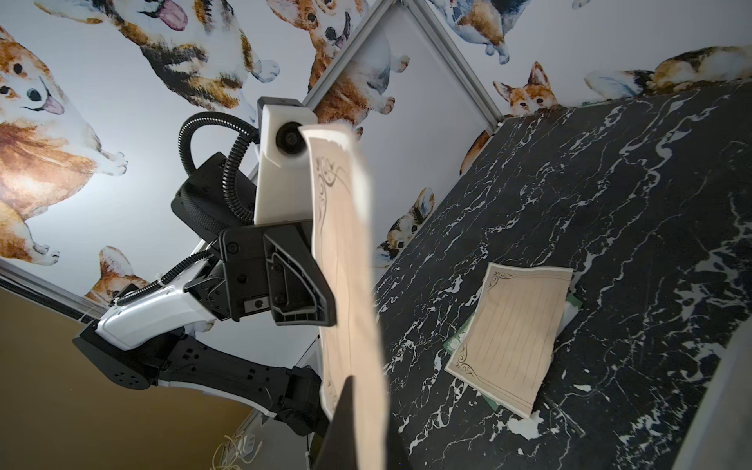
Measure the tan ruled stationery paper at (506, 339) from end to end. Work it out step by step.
True size: about 18.5 cm
Opposite edges: (486, 394), (534, 267)
Apparent size = sqrt((534 - 486)^2 + (394 - 267)^2) = 136 px
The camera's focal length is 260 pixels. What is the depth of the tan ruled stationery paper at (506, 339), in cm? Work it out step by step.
Depth = focal length * true size / apparent size = 260 * 18.5 / 136 = 35.4 cm
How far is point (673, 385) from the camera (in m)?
0.240
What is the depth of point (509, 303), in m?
0.403
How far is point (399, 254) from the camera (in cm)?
74.5
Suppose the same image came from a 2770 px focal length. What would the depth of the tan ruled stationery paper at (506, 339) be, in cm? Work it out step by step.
Depth = focal length * true size / apparent size = 2770 * 18.5 / 136 = 376.8 cm
